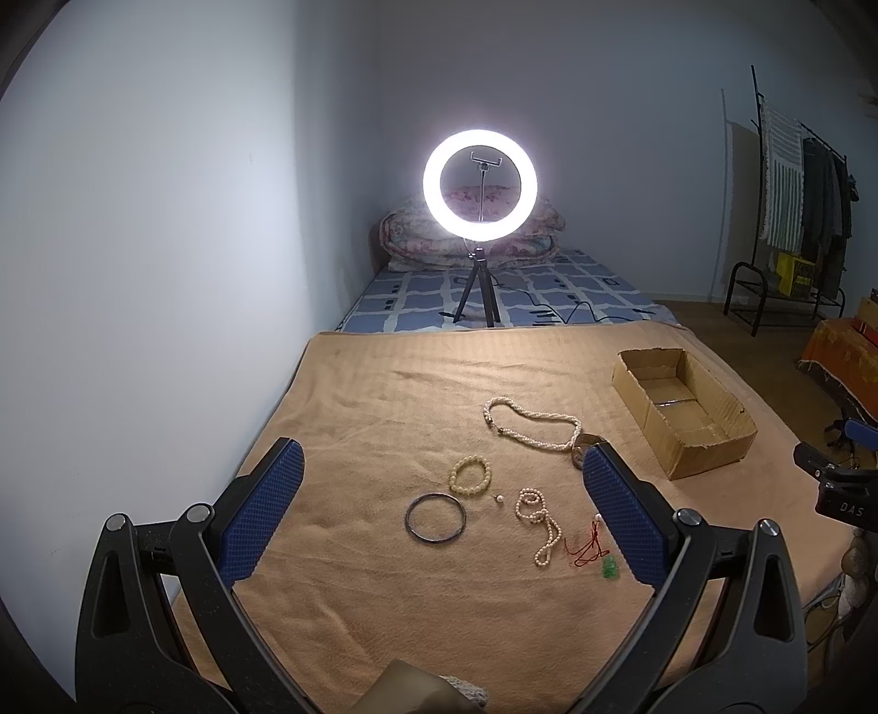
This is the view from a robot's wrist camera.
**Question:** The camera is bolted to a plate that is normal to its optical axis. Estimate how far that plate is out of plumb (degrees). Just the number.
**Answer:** 29

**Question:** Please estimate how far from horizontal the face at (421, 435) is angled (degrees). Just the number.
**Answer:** 0

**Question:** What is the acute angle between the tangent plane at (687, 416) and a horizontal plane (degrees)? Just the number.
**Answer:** 0

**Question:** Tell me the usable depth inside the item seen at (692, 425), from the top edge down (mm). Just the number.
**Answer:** 58

